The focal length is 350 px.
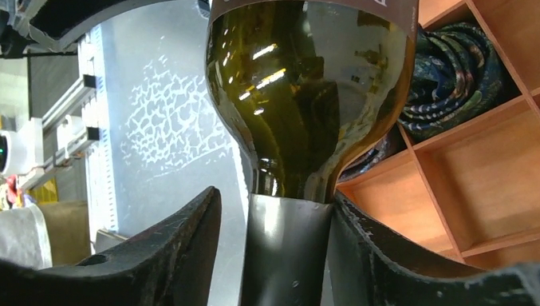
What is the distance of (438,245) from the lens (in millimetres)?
293

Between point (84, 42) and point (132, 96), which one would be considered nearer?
point (132, 96)

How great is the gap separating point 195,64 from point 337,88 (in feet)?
1.513

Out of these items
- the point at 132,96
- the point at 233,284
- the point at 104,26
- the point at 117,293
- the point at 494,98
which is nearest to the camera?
the point at 117,293

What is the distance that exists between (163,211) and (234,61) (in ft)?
1.650

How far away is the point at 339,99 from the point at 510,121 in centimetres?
23.1

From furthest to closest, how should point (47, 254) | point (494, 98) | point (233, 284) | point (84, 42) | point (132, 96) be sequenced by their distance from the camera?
point (47, 254), point (84, 42), point (132, 96), point (233, 284), point (494, 98)

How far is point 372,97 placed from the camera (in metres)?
0.102

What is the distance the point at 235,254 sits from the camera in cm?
45.3

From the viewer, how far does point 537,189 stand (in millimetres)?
247

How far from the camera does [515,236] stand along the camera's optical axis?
238mm

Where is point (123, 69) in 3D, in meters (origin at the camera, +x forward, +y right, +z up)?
(0.677, -0.286, 0.162)

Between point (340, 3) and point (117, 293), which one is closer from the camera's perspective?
point (117, 293)

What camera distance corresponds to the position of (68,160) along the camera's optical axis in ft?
2.654

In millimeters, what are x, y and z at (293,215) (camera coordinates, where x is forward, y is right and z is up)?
(104, 7, -19)

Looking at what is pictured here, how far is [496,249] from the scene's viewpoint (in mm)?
255

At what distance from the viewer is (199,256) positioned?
0.102 m

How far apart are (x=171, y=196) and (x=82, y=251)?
0.538m

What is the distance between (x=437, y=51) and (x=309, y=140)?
0.193m

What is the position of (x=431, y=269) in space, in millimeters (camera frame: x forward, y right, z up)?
(64, 30, -22)

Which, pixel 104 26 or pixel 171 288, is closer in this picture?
pixel 171 288

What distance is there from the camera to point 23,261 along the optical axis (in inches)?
33.55

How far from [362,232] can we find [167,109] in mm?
524
